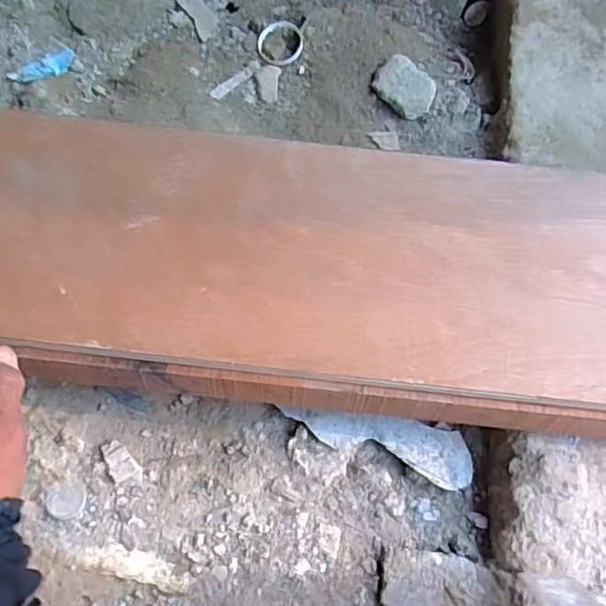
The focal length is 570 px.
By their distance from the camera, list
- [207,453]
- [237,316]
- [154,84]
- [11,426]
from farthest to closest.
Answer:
[154,84] > [207,453] > [237,316] > [11,426]

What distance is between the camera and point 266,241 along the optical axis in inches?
19.16

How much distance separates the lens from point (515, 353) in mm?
443

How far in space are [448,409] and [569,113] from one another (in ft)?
1.20

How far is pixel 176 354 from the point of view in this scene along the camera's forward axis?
0.42 metres

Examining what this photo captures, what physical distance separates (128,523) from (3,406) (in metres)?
0.18

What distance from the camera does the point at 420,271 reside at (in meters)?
0.48

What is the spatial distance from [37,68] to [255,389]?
481 millimetres

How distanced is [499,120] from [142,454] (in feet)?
1.62

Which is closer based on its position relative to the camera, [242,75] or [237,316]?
[237,316]

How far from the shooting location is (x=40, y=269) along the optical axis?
18.15 inches

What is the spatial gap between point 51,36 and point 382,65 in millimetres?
391

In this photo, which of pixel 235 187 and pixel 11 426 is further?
pixel 235 187

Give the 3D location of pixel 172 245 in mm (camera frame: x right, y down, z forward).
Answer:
(-110, -48, 482)

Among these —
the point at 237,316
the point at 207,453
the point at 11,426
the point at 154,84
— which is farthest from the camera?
the point at 154,84

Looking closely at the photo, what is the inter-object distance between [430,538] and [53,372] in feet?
1.09

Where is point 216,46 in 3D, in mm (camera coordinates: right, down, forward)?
(-103, -306, 683)

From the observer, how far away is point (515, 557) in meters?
0.45

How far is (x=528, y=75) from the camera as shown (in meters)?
0.62

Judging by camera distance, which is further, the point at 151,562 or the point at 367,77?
the point at 367,77

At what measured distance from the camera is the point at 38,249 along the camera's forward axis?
1.549 feet

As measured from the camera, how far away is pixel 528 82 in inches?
24.25

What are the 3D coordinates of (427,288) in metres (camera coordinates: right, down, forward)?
(0.103, -0.012, 0.474)
